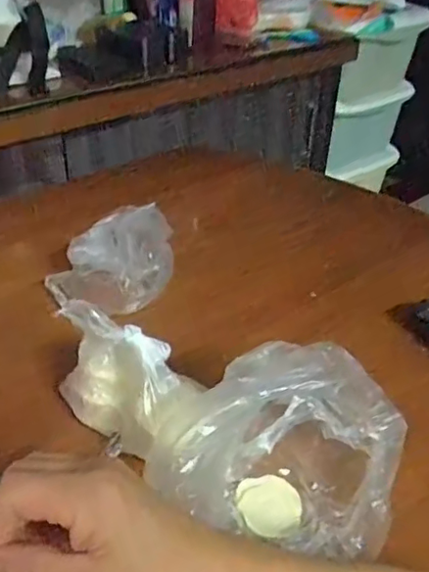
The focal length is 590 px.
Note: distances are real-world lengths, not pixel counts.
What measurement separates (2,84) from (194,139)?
38.8 cm

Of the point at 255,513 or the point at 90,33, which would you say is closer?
the point at 255,513

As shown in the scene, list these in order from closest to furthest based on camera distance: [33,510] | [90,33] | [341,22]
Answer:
[33,510]
[90,33]
[341,22]

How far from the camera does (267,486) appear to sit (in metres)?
0.46

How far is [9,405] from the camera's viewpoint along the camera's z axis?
101.4 centimetres

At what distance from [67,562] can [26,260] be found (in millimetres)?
825

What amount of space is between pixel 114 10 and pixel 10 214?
1.984 ft

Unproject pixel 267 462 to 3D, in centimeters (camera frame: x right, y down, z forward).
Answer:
(4.4, 14.5, 48.2)

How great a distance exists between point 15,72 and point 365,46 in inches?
35.19

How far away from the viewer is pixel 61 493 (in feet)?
0.89

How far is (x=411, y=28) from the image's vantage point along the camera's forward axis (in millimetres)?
1594

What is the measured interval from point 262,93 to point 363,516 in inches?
43.40

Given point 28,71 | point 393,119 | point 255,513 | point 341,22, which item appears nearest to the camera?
point 255,513

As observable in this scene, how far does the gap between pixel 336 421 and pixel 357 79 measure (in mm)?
1236

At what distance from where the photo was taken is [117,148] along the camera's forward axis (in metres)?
1.07

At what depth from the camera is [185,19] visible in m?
1.20

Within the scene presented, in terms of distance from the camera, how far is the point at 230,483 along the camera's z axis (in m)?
0.46

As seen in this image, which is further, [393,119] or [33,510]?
[393,119]

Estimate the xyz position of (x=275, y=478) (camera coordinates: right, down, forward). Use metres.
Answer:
(0.048, 0.152, 0.464)

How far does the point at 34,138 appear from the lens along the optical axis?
0.98 m

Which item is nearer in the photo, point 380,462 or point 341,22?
point 380,462

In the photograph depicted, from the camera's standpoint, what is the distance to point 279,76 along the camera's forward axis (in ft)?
4.45

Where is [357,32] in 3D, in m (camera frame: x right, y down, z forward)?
(0.340, -0.602, 1.434)
